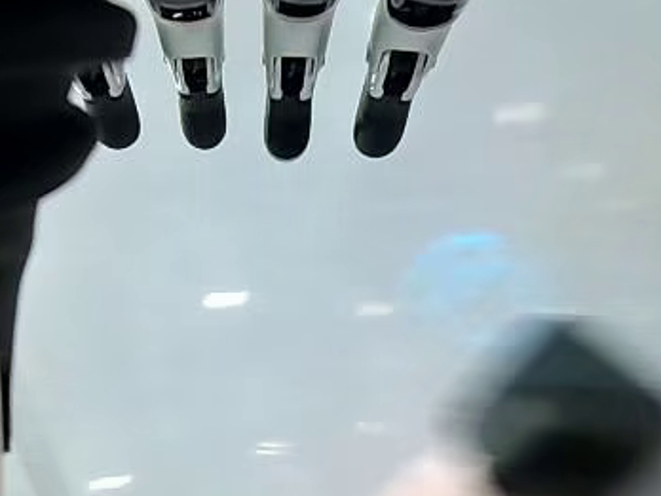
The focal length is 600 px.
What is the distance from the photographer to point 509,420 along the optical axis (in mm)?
256

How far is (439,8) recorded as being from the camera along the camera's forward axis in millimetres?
136

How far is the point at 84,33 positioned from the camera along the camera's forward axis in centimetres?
5.9

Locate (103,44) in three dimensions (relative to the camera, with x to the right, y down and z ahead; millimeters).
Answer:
(-24, -22, 63)

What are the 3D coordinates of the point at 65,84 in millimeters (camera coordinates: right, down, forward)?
(-28, -17, 61)

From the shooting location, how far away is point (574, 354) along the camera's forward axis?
0.25m

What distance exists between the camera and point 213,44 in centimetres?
15.6

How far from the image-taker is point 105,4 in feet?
0.20

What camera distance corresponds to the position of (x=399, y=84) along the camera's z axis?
16.4 centimetres

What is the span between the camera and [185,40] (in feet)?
0.50

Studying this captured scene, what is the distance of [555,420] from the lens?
247mm

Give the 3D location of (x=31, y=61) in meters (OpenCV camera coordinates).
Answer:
(-0.029, -0.018, 0.055)
